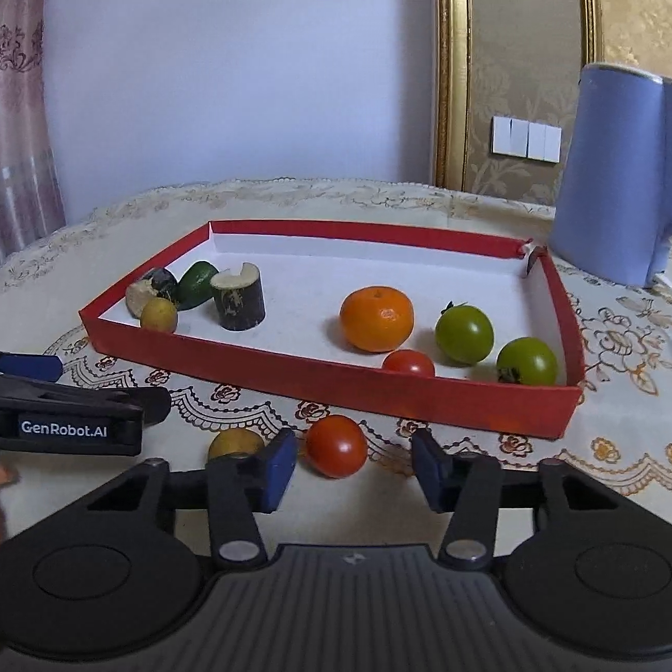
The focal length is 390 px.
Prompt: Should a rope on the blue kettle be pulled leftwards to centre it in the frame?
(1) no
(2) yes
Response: (2)

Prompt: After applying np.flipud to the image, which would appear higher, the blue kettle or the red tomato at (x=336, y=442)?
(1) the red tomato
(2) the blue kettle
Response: (1)

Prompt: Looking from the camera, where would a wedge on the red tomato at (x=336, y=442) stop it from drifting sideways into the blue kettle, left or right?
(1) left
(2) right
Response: (2)

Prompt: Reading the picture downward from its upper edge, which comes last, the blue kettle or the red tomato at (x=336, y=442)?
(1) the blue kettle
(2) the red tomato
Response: (2)

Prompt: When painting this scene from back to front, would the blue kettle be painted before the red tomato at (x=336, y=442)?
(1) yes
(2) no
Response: (1)

